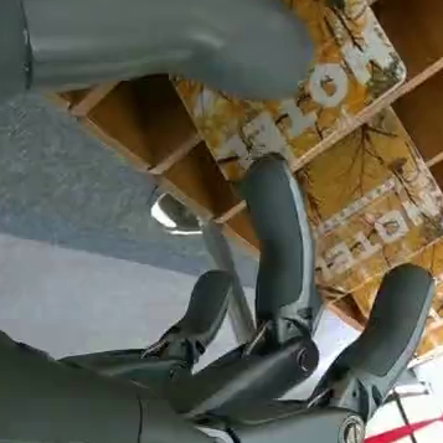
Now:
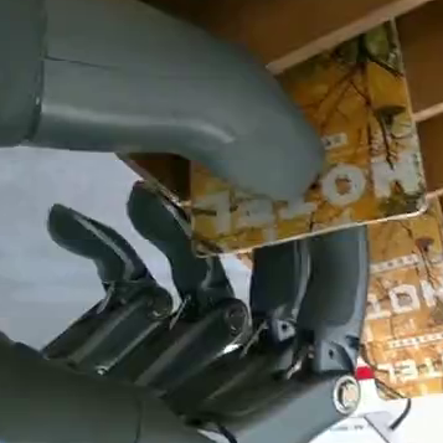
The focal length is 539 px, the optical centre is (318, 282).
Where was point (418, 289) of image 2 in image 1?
[403, 212]
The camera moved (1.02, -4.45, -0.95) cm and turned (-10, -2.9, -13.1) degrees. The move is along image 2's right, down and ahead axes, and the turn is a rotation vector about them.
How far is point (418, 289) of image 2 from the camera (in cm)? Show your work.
In image 1: (403, 212)
Lens distortion: small
Without the rotation = (403, 212) rotated by (10, 2.9, 13.1) degrees = (460, 138)
Disparity in y = 138 - 289 = -151 px
Pixels from centre = 138 - 282 = -144 px
Depth = (focal length * move down - pixels from centre * move ahead) / disparity = (539 * (-4.45) - (-144) * (-0.95)) / (-151) = (-2398.55 - 136.8) / (-151) = -2535.35 / (-151) = 16.8 cm
